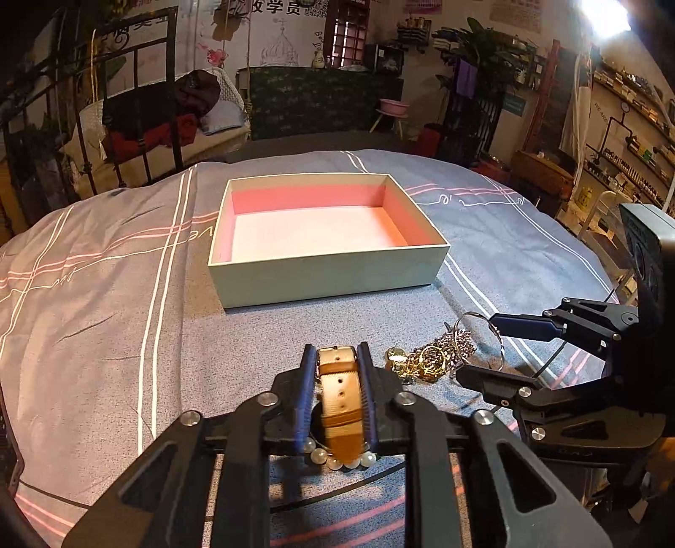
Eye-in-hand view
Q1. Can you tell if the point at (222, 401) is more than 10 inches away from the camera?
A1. no

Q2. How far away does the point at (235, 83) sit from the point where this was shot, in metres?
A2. 1.817 metres

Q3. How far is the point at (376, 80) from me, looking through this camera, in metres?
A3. 2.266 metres

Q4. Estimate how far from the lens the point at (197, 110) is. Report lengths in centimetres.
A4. 111.2 centimetres

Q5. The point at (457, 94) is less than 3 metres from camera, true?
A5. yes

